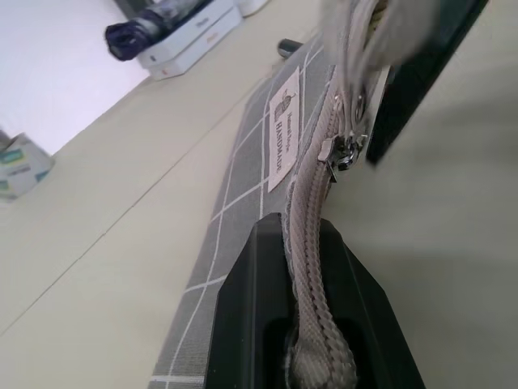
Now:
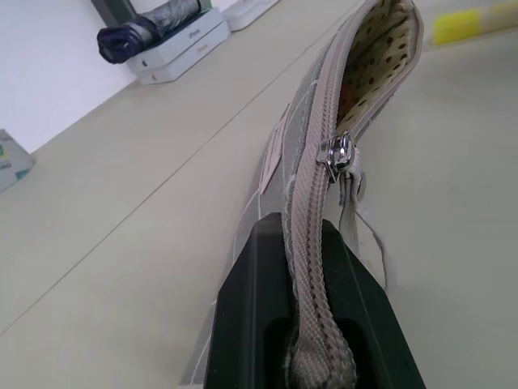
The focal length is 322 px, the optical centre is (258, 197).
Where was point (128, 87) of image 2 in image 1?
[142, 83]
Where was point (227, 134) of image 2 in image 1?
[219, 132]
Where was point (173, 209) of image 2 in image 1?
[155, 217]
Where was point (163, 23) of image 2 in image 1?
[171, 15]
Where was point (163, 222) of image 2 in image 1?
[143, 232]
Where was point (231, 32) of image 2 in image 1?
[242, 17]
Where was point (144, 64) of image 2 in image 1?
[153, 59]
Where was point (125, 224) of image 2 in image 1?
[112, 232]
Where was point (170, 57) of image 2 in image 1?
[177, 50]
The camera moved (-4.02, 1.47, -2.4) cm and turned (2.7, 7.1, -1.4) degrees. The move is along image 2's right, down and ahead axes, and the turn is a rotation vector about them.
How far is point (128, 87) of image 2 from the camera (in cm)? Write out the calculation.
In image 1: (142, 83)
Lens distortion: small
With the camera's turn undone = (142, 83) rotated by (-2.7, -7.1, 1.4) degrees = (100, 91)
Disparity in x = 100 - 128 = -28 px
Pixels from centre = 100 - 258 = -158 px
Depth = (focal length · move right - pixels from centre · move ahead) / disparity = (322 · (-4.02) - (-158) · (-2.4)) / (-28) = (-1294.44 - 379.2) / (-28) = -1673.64 / (-28) = 59.8 cm
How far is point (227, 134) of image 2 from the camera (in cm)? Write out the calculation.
In image 1: (219, 132)
Lens distortion: small
With the camera's turn undone = (219, 132) rotated by (-2.7, -7.1, 1.4) degrees = (180, 145)
Disparity in x = 180 - 227 = -47 px
Pixels from centre = 180 - 258 = -78 px
Depth = (focal length · move right - pixels from centre · move ahead) / disparity = (322 · (-4.02) - (-78) · (-2.4)) / (-47) = (-1294.44 - 187.2) / (-47) = -1481.64 / (-47) = 31.5 cm
